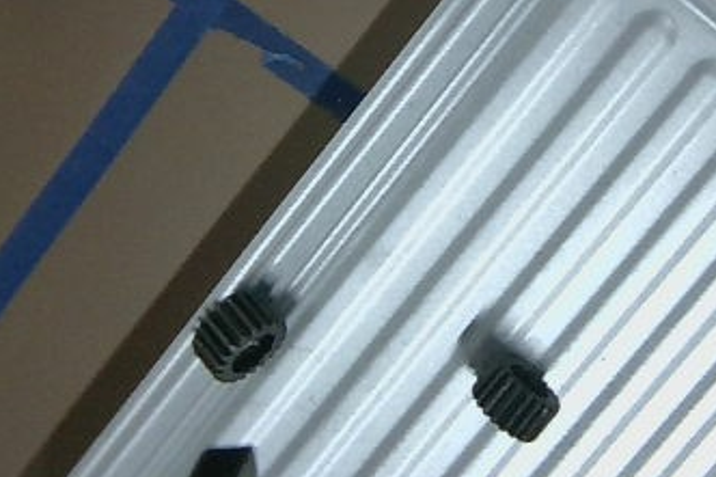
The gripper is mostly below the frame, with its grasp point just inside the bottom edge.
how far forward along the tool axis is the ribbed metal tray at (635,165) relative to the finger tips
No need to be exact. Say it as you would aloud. four inches
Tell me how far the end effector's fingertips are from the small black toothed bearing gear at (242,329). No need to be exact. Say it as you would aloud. four inches
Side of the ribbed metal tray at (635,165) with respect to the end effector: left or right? right
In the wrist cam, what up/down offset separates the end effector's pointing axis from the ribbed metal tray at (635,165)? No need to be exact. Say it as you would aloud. up one inch
